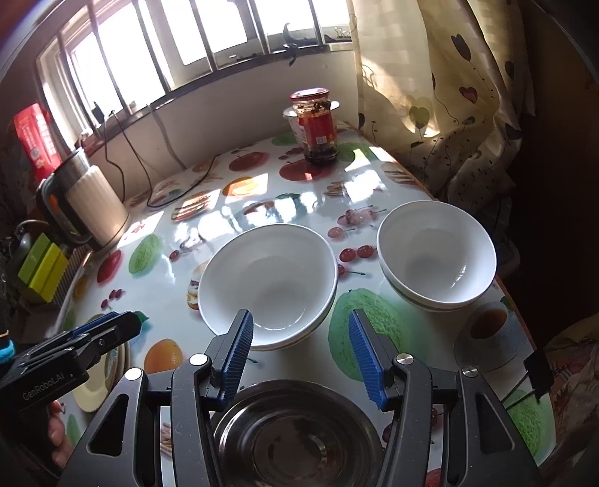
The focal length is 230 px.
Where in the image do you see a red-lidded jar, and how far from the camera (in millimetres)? (316, 127), 338mm
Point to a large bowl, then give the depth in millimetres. (268, 285), 204mm
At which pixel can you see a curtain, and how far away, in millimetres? (449, 112), 353mm
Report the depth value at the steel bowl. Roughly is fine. The steel bowl sits about 140mm away.
